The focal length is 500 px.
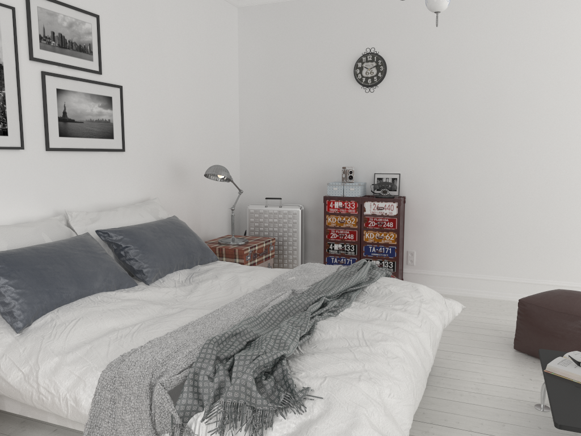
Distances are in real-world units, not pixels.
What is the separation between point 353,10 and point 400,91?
0.92 meters

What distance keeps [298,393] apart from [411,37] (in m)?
3.95

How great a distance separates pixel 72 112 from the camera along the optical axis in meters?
3.33

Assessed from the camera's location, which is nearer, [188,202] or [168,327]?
[168,327]

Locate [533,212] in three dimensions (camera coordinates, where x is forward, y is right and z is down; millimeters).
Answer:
(4509, 2179, -48)

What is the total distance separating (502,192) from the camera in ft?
15.0

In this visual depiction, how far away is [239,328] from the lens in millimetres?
2053

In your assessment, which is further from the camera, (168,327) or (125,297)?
(125,297)

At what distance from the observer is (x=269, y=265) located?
4651 mm

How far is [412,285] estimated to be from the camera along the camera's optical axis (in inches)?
124

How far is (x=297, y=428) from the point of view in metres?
1.66

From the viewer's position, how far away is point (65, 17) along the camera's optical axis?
324 centimetres

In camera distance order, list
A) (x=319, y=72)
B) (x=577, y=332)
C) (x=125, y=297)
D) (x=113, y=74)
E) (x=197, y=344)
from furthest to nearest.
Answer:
(x=319, y=72) > (x=113, y=74) > (x=577, y=332) > (x=125, y=297) > (x=197, y=344)

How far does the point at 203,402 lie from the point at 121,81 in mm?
2770

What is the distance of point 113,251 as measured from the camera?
316 cm

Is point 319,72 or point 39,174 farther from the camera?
point 319,72

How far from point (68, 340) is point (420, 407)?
1788 mm

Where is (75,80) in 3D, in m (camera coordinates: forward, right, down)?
(3.34, -1.43, -0.91)

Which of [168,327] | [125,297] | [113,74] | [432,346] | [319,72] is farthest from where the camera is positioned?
[319,72]

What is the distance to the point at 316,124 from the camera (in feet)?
17.0

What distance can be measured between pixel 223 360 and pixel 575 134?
3836 mm

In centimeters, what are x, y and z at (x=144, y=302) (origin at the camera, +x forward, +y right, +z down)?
(267, -77, 45)

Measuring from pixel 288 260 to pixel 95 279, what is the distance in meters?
2.70
